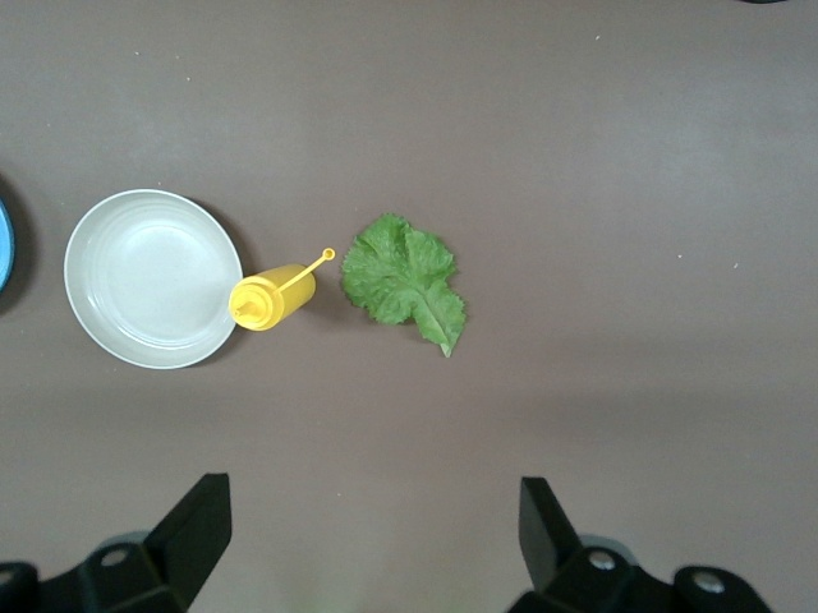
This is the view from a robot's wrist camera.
### Where along the depth axis is the blue plate, counting from the camera (centimeters)? Roughly is fine. Number only.
53

### Nearer to camera: the yellow bottle, or the lettuce leaf?
yellow bottle

### How wide must the gripper open to fit around the lettuce leaf (centimeters)? Roughly is fine. Number only.
14

### Give me the direct distance from the yellow bottle at (265, 296) to the lettuce leaf at (396, 268). (in centimeters) Roughly is fine. Number only.
17

